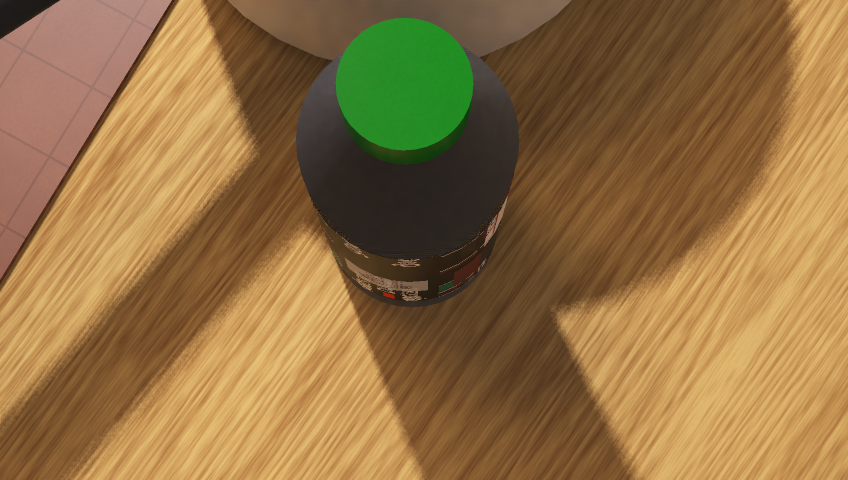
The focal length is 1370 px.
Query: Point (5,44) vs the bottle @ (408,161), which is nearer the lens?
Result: bottle @ (408,161)
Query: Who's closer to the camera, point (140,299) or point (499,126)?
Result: point (499,126)
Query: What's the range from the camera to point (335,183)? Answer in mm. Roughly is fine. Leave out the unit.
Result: 332
